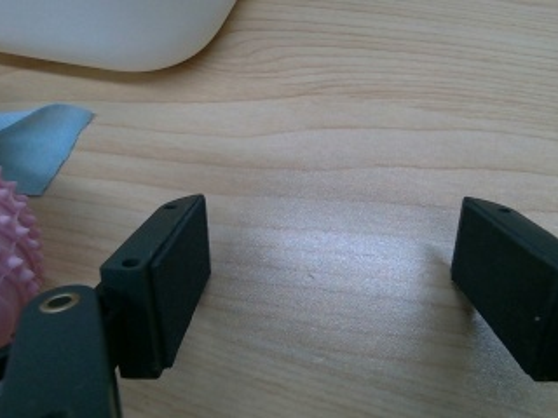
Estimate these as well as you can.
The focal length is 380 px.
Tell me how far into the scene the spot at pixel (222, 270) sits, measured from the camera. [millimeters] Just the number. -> 105
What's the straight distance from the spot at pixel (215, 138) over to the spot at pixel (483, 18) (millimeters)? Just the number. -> 124
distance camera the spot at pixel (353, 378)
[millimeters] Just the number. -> 91
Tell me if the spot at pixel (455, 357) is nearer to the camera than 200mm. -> yes
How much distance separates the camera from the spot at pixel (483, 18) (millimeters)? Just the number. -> 153
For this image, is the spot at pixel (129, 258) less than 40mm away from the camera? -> no
